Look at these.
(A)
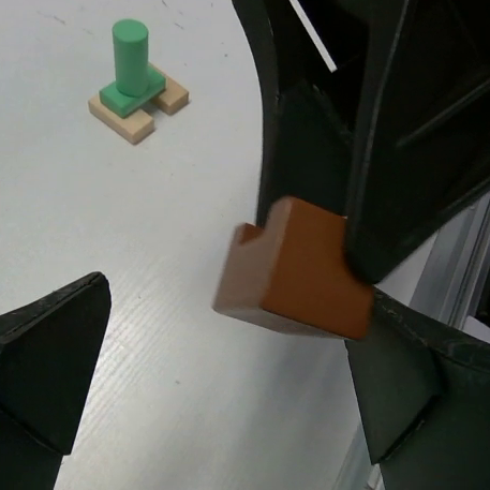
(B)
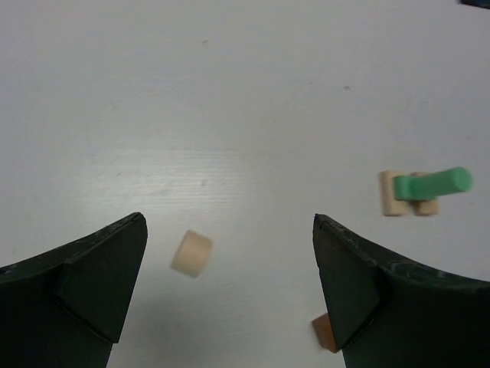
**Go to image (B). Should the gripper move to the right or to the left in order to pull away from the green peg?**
Left

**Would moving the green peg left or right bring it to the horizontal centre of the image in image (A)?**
Right

